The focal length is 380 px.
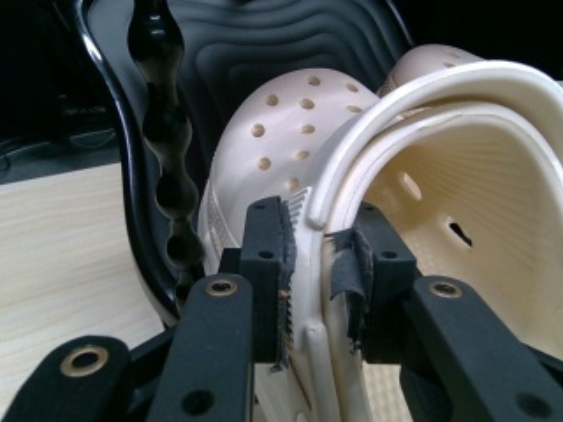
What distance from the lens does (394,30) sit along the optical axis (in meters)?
0.35

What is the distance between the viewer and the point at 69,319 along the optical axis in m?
0.31

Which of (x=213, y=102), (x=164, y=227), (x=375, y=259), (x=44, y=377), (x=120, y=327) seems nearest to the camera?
(x=44, y=377)

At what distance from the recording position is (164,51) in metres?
0.11

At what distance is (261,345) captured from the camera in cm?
8.0

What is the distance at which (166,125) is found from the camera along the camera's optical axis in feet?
0.42

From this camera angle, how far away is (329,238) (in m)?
0.09

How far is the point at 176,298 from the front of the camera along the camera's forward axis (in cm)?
18.3

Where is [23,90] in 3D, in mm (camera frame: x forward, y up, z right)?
(1507, 483, -1032)

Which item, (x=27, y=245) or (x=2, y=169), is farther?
(x=2, y=169)

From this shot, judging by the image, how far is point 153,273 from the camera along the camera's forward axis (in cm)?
19.3

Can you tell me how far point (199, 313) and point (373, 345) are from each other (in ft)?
0.12

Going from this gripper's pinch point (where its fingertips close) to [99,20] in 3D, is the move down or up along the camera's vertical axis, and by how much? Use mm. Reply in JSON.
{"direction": "up", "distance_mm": 143}

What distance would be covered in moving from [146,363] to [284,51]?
28.9cm

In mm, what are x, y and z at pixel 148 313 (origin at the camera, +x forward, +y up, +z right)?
(315, -85, -110)

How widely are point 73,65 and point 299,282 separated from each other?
197.0cm

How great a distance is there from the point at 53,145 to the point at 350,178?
192.1 centimetres

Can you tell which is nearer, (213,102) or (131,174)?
(131,174)

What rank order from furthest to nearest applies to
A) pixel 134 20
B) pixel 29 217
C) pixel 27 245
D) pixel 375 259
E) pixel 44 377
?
pixel 29 217 → pixel 27 245 → pixel 134 20 → pixel 375 259 → pixel 44 377

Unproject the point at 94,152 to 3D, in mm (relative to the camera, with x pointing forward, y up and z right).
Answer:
(1710, 266, -846)

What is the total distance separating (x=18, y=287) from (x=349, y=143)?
35.3 cm

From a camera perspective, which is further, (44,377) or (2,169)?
(2,169)

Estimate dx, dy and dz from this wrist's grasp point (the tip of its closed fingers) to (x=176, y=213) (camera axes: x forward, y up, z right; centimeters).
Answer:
(3.5, 0.7, -4.9)

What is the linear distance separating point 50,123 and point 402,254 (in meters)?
1.85

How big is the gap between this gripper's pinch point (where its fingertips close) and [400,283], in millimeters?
41

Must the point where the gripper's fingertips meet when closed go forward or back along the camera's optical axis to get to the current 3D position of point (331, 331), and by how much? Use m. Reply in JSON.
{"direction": "back", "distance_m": 0.033}

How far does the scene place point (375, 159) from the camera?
0.299 feet
